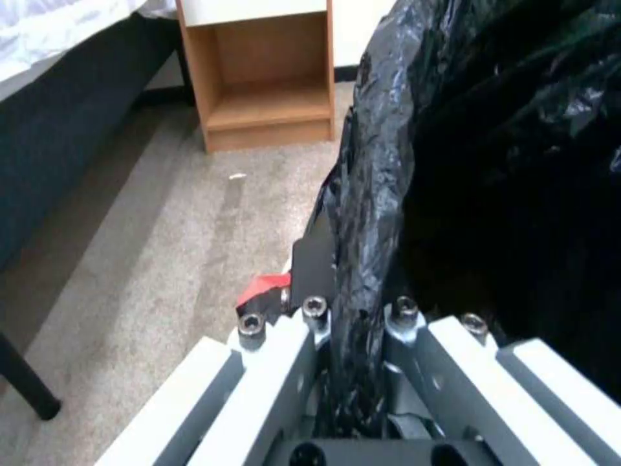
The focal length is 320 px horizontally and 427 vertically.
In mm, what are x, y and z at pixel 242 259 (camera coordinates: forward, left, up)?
(673, 140, -44)

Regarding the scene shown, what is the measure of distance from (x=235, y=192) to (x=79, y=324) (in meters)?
0.400

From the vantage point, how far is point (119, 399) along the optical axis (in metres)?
0.492

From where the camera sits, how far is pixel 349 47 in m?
1.215

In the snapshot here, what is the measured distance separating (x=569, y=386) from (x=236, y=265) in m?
0.634

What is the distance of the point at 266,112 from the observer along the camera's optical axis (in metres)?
0.978

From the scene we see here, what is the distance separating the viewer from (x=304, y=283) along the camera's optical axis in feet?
0.353

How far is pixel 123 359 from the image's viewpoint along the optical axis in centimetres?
53.7

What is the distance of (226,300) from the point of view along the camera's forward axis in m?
0.605

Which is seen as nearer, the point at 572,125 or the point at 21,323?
the point at 572,125

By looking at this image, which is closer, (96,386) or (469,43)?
(469,43)

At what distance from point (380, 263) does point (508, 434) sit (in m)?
0.038

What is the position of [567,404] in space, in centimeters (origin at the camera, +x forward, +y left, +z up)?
(6.4, -5.3, -2.6)

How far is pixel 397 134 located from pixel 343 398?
0.193 ft

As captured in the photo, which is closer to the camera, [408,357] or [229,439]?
[229,439]

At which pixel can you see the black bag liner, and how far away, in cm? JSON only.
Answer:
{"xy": [362, 213], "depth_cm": 8.8}

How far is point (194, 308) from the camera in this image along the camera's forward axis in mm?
596

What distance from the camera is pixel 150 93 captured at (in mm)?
1262
